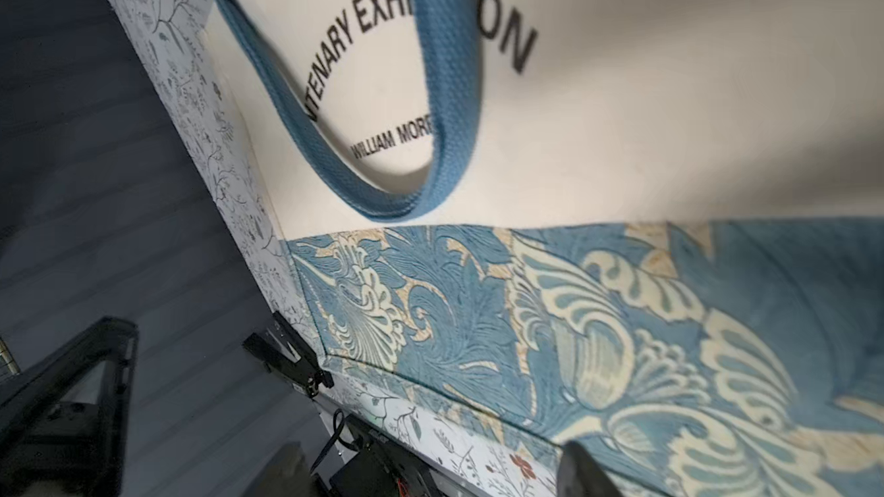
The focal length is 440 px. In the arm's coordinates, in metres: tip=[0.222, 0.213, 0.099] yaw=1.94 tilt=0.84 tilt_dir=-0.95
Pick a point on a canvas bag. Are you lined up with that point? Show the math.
Canvas bag: at (734, 4)
Where the gripper would land if lowered straight down: (615, 290)
Offset right in the image ≈ 0.005 m
Offset up in the image ≈ 0.077 m
Image right, in the arm's axes = (cos(yaw), sin(yaw)) = (cos(1.94), sin(1.94)) = (-0.361, 0.933)
Image up, in the arm's axes = (-sin(yaw), cos(yaw)) = (-0.933, -0.361)
Move = offset right * image right + offset up * image up = 0.005 * (-0.361, 0.933) + 0.077 * (-0.933, -0.361) = (-0.074, -0.023) m
Target = tip + move = (0.222, 0.213) + (-0.074, -0.023) = (0.148, 0.190) m
Length of the move = sqrt((-0.074)^2 + (-0.023)^2) = 0.077 m
Lined up (within 0.02 m)? 0.077 >= 0.02, so no
